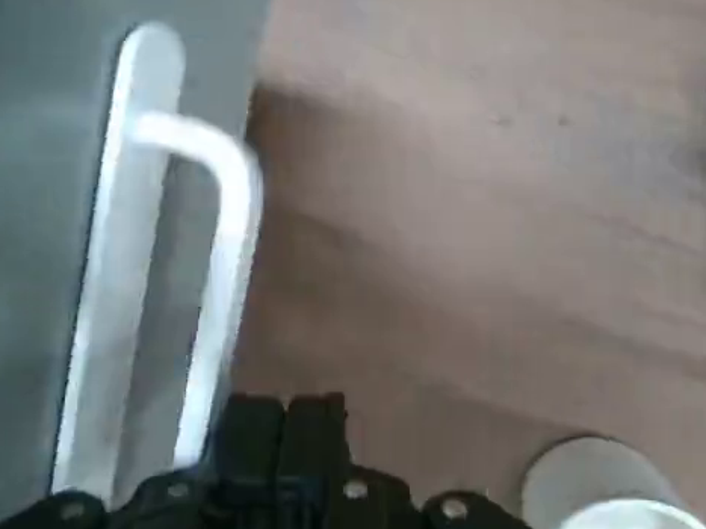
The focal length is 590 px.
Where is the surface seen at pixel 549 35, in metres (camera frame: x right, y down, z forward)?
(0.119, -0.139, 0.354)

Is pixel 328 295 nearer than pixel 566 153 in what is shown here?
No

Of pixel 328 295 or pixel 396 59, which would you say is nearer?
pixel 396 59

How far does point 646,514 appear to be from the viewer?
380 millimetres

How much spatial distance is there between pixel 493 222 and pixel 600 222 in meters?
0.065

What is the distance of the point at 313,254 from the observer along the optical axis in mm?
393

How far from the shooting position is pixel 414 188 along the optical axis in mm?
378

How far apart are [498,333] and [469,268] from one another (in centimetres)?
4.6

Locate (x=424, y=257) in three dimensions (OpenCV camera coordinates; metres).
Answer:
(0.046, -0.005, 0.384)

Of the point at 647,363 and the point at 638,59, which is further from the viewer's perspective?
the point at 647,363

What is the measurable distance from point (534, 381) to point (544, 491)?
66 mm

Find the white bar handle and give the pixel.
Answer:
[229, 268]

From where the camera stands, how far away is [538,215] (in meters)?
0.372

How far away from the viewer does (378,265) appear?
389 mm

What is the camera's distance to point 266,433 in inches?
5.03

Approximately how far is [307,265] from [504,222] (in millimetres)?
131

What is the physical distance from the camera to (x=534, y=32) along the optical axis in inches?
13.98

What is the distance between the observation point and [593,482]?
0.340 metres
